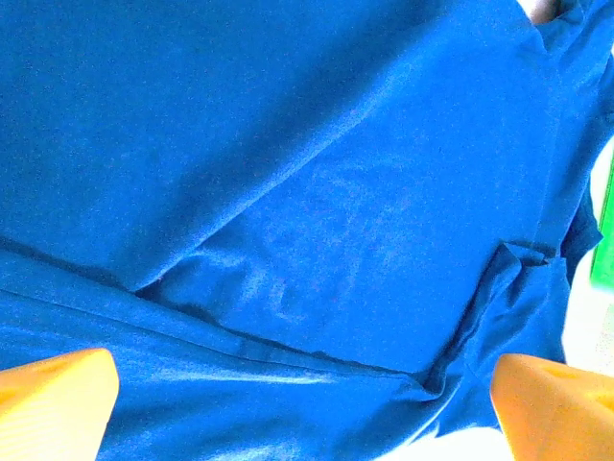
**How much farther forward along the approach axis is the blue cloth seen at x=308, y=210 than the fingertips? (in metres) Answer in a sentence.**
Looking down the gripper's axis, the fingertips are behind the blue cloth seen at x=308, y=210 by 0.126 m.

